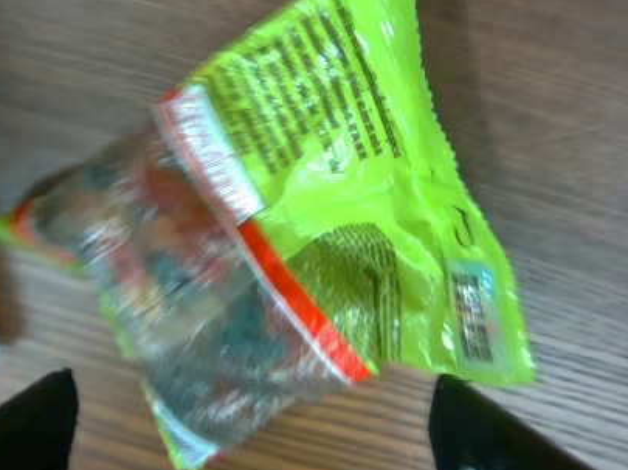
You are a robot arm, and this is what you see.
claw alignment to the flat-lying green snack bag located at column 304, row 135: 1 cm to the right, 3 cm up
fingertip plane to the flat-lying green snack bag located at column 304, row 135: 7 cm
